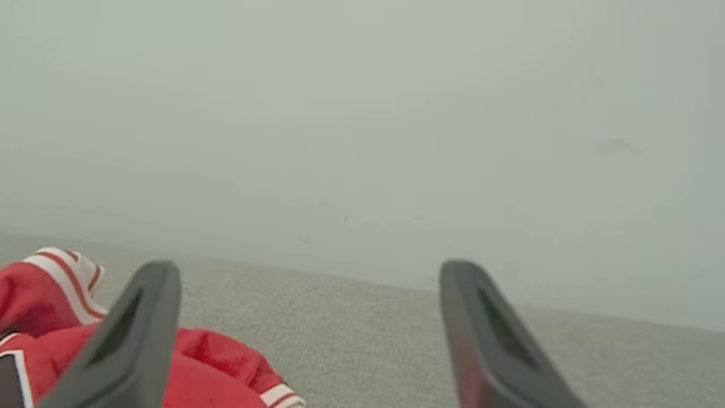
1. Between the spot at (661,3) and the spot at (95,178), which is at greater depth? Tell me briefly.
The farther one is the spot at (95,178).
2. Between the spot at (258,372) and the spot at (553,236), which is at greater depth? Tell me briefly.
The farther one is the spot at (553,236).
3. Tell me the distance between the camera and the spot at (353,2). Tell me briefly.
Depth: 578 millimeters.
